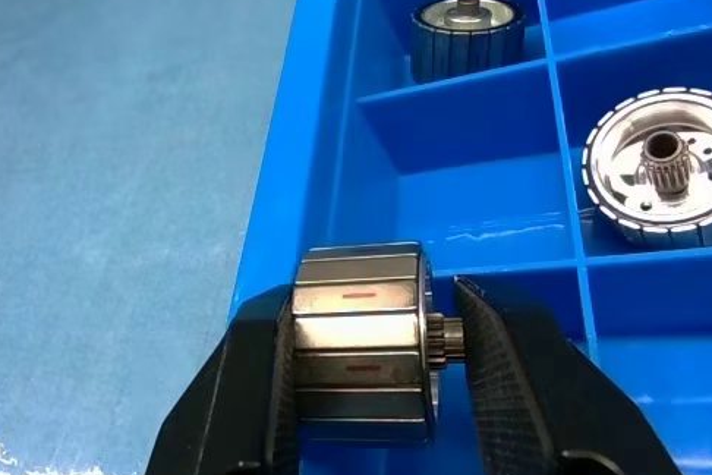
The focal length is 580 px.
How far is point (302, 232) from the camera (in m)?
0.12
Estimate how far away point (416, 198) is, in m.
0.18
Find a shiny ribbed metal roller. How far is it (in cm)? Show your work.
Position in the image: (468, 34)
Opposite edges: (413, 44), (524, 21)
Apparent size = sqrt((524 - 413)**2 + (44 - 21)**2) = 113 px
Real size ~ 3.3 cm
Depth = focal length * real size / apparent size = 580 * 3.3 / 113 = 16.9 cm
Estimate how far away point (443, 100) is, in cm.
15.9
